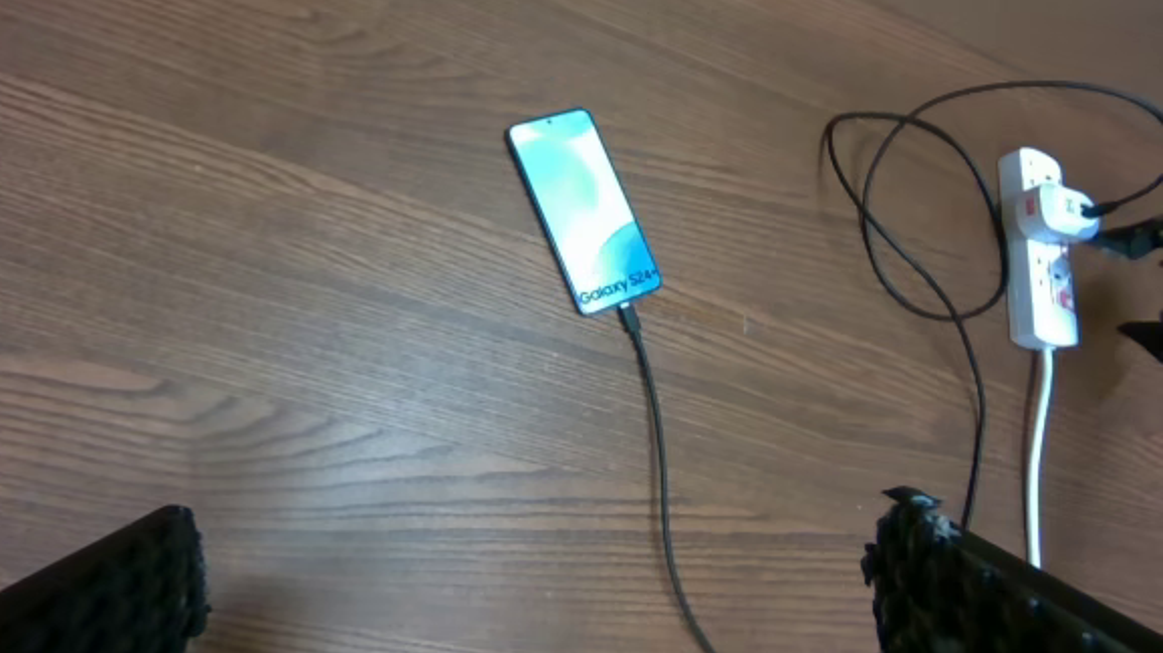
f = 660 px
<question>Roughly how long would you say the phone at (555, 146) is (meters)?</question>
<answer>about 0.155m</answer>
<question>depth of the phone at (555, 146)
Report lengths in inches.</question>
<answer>about 19.9in</answer>
